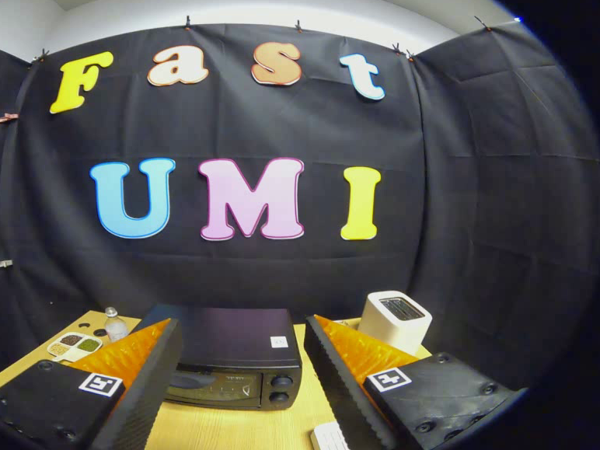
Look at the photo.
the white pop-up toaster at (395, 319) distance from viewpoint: 56.9 cm
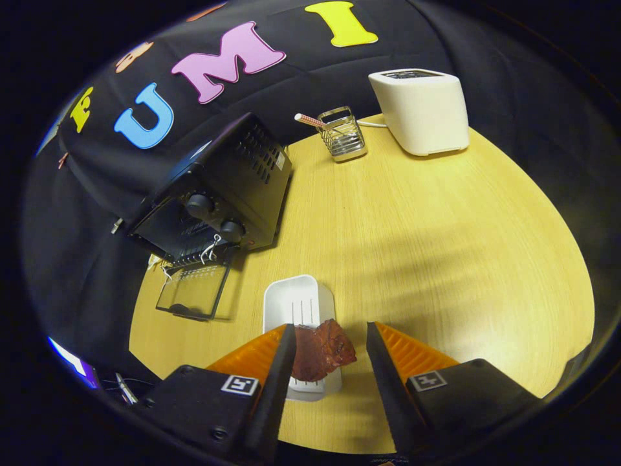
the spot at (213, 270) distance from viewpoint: 40.0 cm
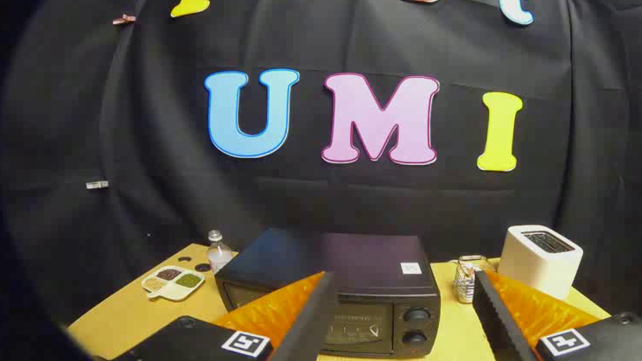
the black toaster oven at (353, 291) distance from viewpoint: 34.2 cm
